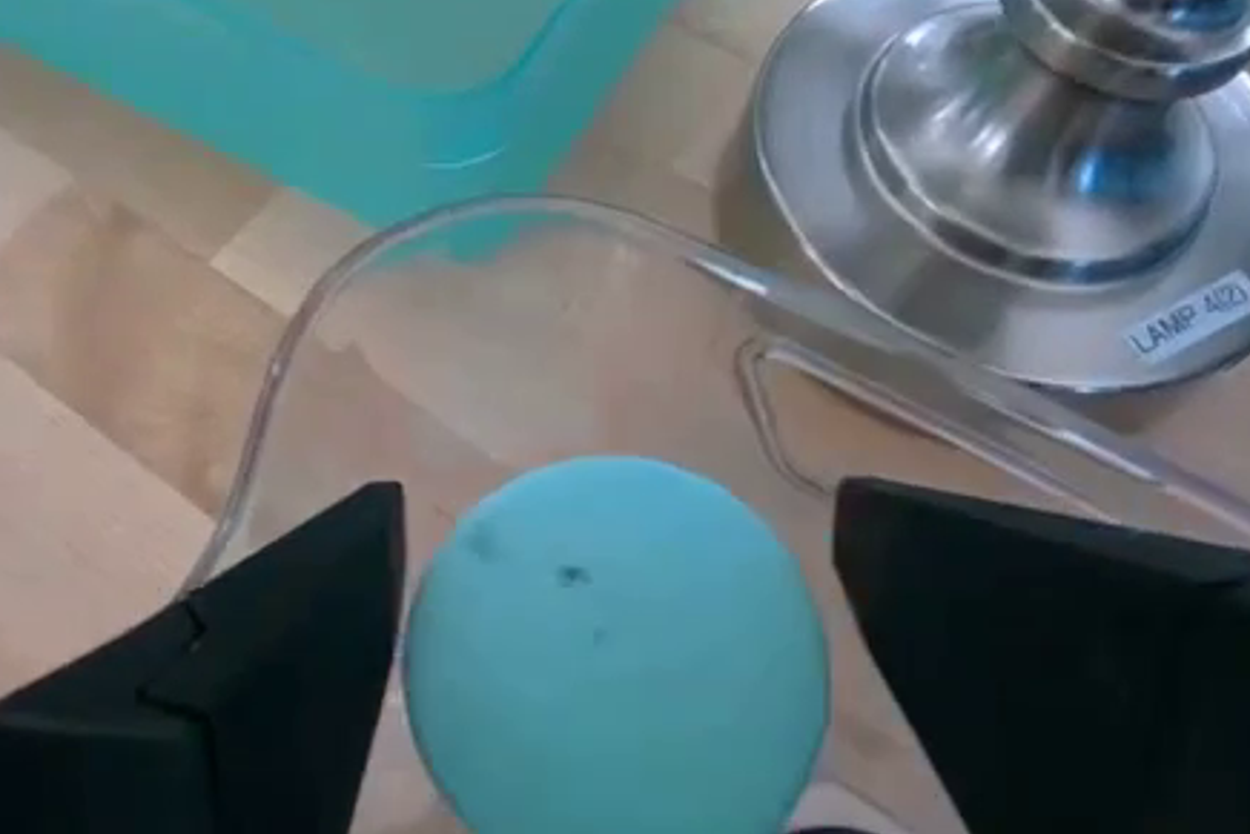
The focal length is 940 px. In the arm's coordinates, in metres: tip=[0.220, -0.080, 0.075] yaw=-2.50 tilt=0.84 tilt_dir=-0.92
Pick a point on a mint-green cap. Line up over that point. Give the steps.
Mint-green cap: at (614, 626)
Spot straight below the gripper: (633, 523)
Gap right in the image ≈ -0.003 m
Gap up in the image ≈ -0.014 m
Image right, in the arm's axes = (cos(yaw), sin(yaw)) = (cos(-2.50), sin(-2.50)) = (-0.801, -0.598)
Image up, in the arm's axes = (-sin(yaw), cos(yaw)) = (0.598, -0.801)
Move = gap right · image right + gap up · image up = -0.003 · (-0.801, -0.598) + (-0.014) · (0.598, -0.801) = (-0.006, 0.013) m
New position = tip + move = (0.220, -0.080) + (-0.006, 0.013) = (0.214, -0.067) m
Distance to move = √((-0.006)² + 0.013²) = 0.014 m
Lined up to begin with (within 0.02 m)? 0.014 < 0.02, so yes
